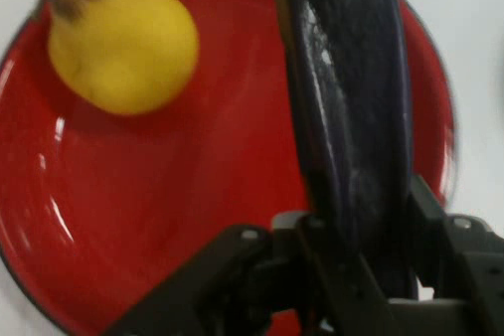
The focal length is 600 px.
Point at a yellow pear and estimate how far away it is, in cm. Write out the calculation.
Location: (123, 43)
Edge pixels: (50, 19), (193, 71)
Span in pixels = sqrt((193 - 50)^2 + (71 - 19)^2) = 152 px
True span: about 7.9 cm
Depth = focal length * true span / span in pixels = 600 * 7.9 / 152 = 31.2 cm
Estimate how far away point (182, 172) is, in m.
0.333
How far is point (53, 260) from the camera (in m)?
0.315
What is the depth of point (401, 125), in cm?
15.8
